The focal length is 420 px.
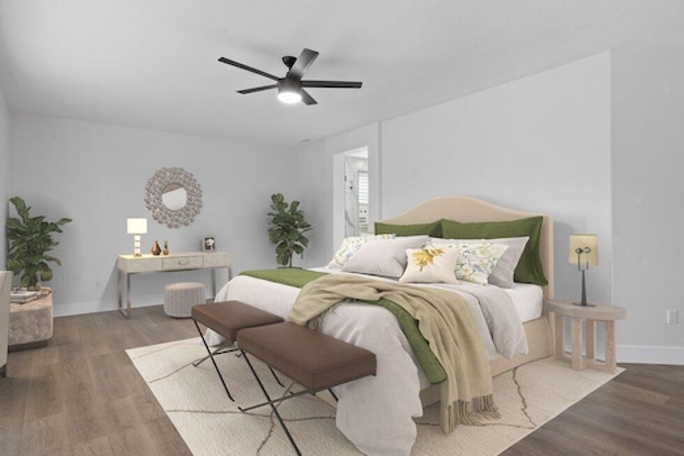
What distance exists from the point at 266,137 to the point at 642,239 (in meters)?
5.02

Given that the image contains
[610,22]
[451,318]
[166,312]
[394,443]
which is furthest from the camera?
[166,312]

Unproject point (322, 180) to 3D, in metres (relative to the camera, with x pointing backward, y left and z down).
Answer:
(-6.74, 0.31, -0.74)

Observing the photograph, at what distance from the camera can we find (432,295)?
2.48m

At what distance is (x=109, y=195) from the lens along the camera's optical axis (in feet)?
18.7

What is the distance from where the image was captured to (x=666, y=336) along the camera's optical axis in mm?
3262

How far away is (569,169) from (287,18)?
2.61 metres

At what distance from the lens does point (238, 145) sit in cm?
679

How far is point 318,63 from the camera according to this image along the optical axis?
357 centimetres

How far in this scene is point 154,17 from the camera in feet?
9.37

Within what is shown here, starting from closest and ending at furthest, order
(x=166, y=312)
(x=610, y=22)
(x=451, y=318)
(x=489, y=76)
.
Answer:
(x=451, y=318) → (x=610, y=22) → (x=489, y=76) → (x=166, y=312)

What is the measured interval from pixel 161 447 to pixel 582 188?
3.59 meters

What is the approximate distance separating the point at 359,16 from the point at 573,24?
1.50 meters

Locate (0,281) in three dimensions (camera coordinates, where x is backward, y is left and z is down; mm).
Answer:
(-2867, 2292, 364)

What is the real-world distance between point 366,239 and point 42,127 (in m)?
4.25

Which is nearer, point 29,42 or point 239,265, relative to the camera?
point 29,42

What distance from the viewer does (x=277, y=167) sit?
7205 mm

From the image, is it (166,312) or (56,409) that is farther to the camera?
(166,312)

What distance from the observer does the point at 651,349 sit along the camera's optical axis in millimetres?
3274

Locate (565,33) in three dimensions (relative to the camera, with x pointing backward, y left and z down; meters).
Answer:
(-3.07, -1.63, -1.41)

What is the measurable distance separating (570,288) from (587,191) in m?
0.84

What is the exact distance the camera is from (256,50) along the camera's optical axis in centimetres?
334
